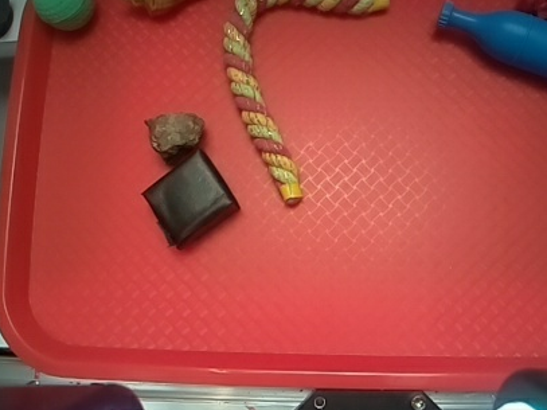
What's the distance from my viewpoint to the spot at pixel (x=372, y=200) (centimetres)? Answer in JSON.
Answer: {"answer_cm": 30.6}
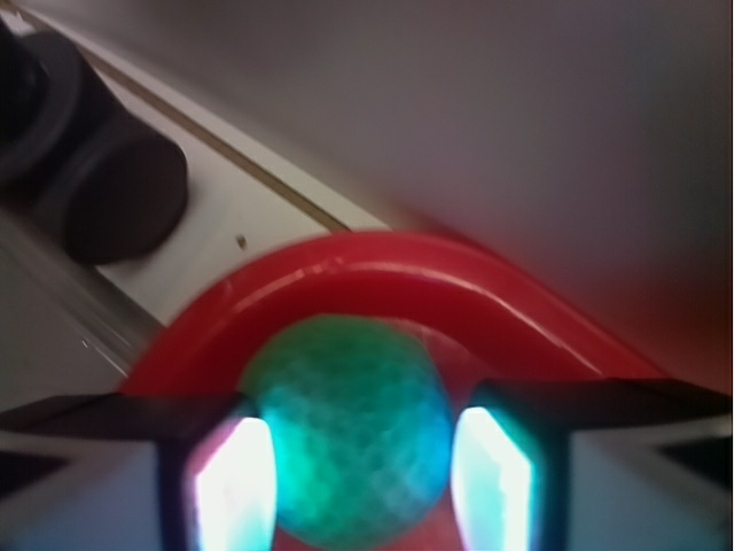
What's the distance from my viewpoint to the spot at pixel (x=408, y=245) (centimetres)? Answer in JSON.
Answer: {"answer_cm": 9.1}
